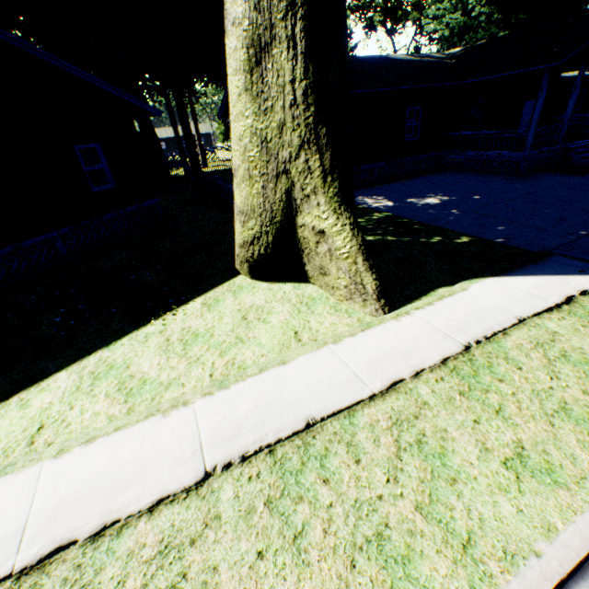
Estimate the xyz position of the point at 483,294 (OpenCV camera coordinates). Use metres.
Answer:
(3.68, -0.01, 5.73)

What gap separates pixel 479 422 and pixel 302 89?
5974 mm

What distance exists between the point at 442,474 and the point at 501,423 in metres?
1.02

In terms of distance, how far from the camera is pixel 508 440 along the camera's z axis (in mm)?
3197

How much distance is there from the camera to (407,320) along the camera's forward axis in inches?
207

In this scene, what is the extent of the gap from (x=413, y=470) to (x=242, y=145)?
6.45m

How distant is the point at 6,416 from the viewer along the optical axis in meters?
4.41

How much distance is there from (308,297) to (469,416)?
3754 millimetres

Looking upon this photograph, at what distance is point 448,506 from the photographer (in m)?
2.72

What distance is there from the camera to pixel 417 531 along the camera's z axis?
259cm

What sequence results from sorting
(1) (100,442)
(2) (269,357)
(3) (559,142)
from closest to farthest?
(1) (100,442), (2) (269,357), (3) (559,142)

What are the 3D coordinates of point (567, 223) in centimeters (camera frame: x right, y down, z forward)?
(804, -210, 868)

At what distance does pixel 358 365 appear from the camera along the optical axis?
14.5 ft

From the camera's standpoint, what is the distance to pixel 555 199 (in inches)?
426

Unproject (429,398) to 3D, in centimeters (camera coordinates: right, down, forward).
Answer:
(172, 134, 377)

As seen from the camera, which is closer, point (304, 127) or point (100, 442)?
point (100, 442)

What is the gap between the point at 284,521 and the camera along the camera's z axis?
276cm

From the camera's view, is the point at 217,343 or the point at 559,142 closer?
the point at 217,343

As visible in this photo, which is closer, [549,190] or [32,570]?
[32,570]

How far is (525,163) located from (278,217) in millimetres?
14675

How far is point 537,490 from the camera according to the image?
2.76 metres

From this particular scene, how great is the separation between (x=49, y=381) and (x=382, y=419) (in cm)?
541

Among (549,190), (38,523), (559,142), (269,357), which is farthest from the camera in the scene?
(559,142)
